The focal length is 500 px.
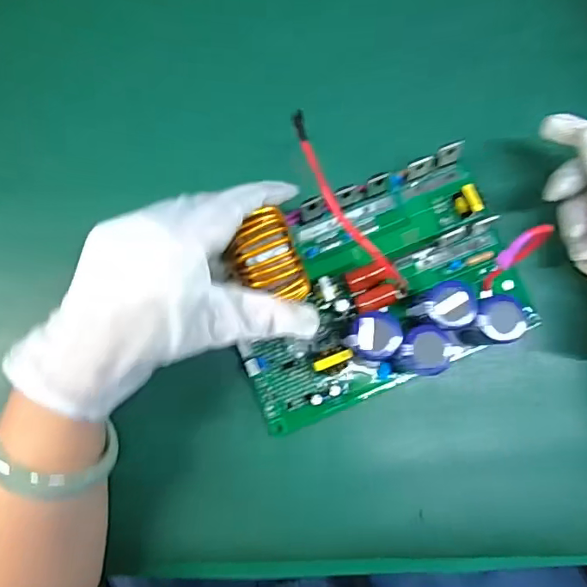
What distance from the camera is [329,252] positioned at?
0.35 metres

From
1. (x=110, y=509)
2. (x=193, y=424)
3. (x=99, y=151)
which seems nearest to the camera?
(x=110, y=509)

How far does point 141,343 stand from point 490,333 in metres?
0.20

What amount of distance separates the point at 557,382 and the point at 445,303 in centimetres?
12.4

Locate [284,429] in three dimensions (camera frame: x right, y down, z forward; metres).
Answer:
(-0.006, 0.090, 0.334)

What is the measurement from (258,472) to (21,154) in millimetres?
419

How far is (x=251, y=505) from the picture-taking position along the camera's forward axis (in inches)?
14.22

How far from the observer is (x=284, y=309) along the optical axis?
11.36 inches

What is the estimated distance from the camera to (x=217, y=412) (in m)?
0.36

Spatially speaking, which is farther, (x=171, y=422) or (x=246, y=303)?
(x=171, y=422)

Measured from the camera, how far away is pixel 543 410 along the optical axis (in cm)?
35.4

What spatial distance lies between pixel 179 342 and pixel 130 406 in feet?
0.34

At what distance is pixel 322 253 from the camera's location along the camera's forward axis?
0.35m

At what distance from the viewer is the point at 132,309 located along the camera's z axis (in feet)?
0.81

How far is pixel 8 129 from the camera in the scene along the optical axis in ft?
1.71

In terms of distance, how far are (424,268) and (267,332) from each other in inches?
5.03

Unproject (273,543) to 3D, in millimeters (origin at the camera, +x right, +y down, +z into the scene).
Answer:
(-14, 179, 361)

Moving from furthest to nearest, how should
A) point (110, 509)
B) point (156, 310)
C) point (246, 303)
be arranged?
1. point (110, 509)
2. point (246, 303)
3. point (156, 310)

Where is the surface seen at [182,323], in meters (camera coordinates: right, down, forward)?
(-0.058, 0.016, 0.261)

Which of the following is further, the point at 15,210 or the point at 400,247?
the point at 15,210

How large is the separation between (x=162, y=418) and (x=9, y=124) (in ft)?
1.22

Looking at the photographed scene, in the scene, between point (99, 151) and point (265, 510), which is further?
point (99, 151)

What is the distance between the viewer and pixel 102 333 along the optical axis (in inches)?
9.79
